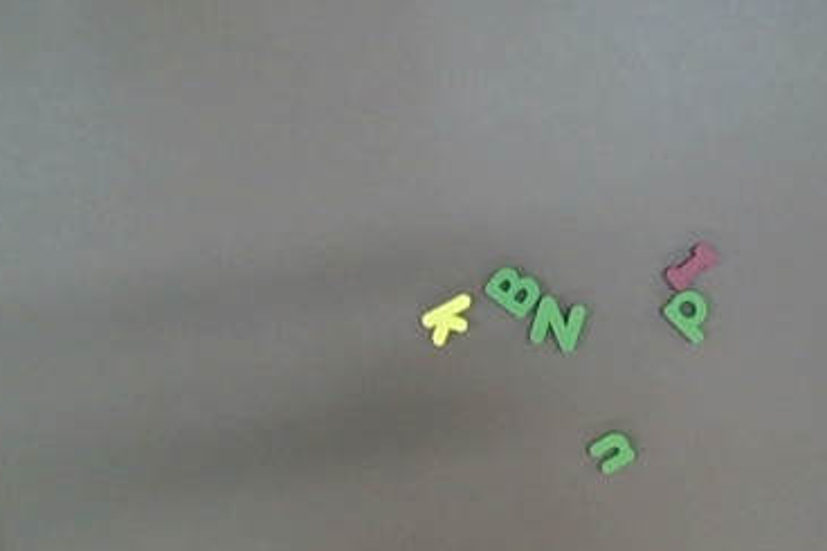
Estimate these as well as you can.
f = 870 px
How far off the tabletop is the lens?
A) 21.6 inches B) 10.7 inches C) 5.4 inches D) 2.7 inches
A
